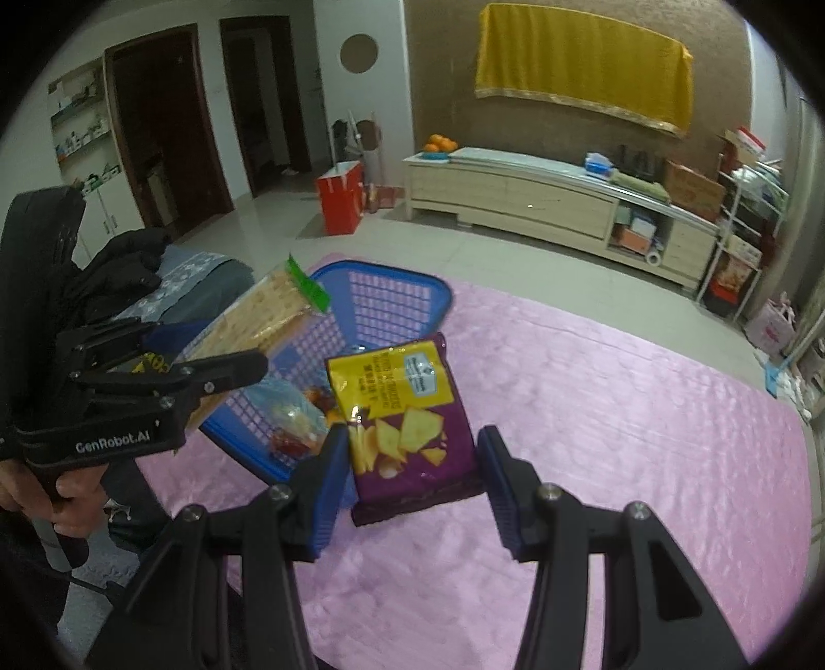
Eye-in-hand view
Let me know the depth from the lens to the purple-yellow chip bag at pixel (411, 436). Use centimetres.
approx. 10.3 cm

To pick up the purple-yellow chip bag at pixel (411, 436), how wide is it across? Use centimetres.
approx. 4.1 cm

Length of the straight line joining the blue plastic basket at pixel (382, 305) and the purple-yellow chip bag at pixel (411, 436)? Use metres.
approx. 0.287 m

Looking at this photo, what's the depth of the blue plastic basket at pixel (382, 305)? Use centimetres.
approx. 37.6 cm

